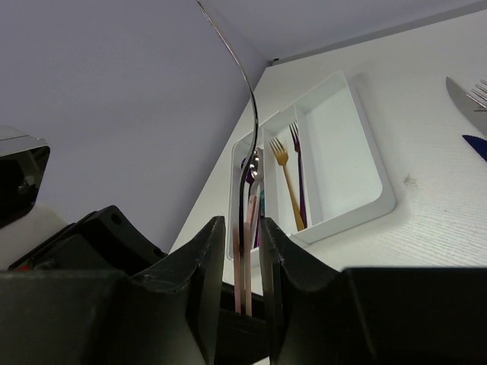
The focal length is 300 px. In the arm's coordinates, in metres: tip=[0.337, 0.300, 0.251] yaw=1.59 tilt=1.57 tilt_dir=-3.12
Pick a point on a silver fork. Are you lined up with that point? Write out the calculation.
Silver fork: pixel (481, 87)
Where the gripper would land if lowered vertically: (429, 325)
Error right in the image ≈ 0.148 m
Error up in the image ≈ 0.226 m
Image right, in the arm's axes = (cos(yaw), sin(yaw)) = (cos(1.59), sin(1.59)) = (-0.019, 1.000)
Image up, in the arm's axes = (-sin(yaw), cos(yaw)) = (-1.000, -0.019)
Move = error right * image right + error up * image up = 0.148 * (-0.019, 1.000) + 0.226 * (-1.000, -0.019) = (-0.229, 0.144) m
Target = tip + move = (0.337, 0.300) + (-0.229, 0.144) = (0.108, 0.444) m
Length of the move = sqrt((-0.229)^2 + 0.144^2) = 0.271 m
Lined up (within 0.02 m)? 0.271 >= 0.02, so no
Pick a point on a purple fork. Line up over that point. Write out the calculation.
Purple fork: pixel (293, 127)
Where the gripper would land if lowered vertically: (429, 325)
Error right in the image ≈ -0.099 m
Error up in the image ≈ 0.365 m
Image right, in the arm's axes = (cos(yaw), sin(yaw)) = (cos(1.59), sin(1.59)) = (-0.019, 1.000)
Image up, in the arm's axes = (-sin(yaw), cos(yaw)) = (-1.000, -0.019)
Move = error right * image right + error up * image up = -0.099 * (-0.019, 1.000) + 0.365 * (-1.000, -0.019) = (-0.363, -0.106) m
Target = tip + move = (0.337, 0.300) + (-0.363, -0.106) = (-0.026, 0.194) m
Length of the move = sqrt((-0.363)^2 + (-0.106)^2) = 0.378 m
Lined up before the move (within 0.02 m)? 0.378 >= 0.02, so no
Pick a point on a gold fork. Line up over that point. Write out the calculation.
Gold fork: pixel (278, 148)
Where the gripper would land if lowered vertically: (429, 325)
Error right in the image ≈ -0.141 m
Error up in the image ≈ 0.340 m
Image right, in the arm's axes = (cos(yaw), sin(yaw)) = (cos(1.59), sin(1.59)) = (-0.019, 1.000)
Image up, in the arm's axes = (-sin(yaw), cos(yaw)) = (-1.000, -0.019)
Move = error right * image right + error up * image up = -0.141 * (-0.019, 1.000) + 0.340 * (-1.000, -0.019) = (-0.337, -0.147) m
Target = tip + move = (0.337, 0.300) + (-0.337, -0.147) = (0.000, 0.153) m
Length of the move = sqrt((-0.337)^2 + (-0.147)^2) = 0.368 m
Lined up before the move (within 0.02 m)? 0.368 >= 0.02, so no
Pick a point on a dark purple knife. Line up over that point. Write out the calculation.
Dark purple knife: pixel (479, 144)
Where the gripper would land if lowered vertically: (429, 325)
Error right in the image ≈ 0.115 m
Error up in the image ≈ 0.158 m
Image right, in the arm's axes = (cos(yaw), sin(yaw)) = (cos(1.59), sin(1.59)) = (-0.019, 1.000)
Image up, in the arm's axes = (-sin(yaw), cos(yaw)) = (-1.000, -0.019)
Move = error right * image right + error up * image up = 0.115 * (-0.019, 1.000) + 0.158 * (-1.000, -0.019) = (-0.160, 0.112) m
Target = tip + move = (0.337, 0.300) + (-0.160, 0.112) = (0.177, 0.412) m
Length of the move = sqrt((-0.160)^2 + 0.112^2) = 0.195 m
Lined up before the move (within 0.02 m)? 0.195 >= 0.02, so no
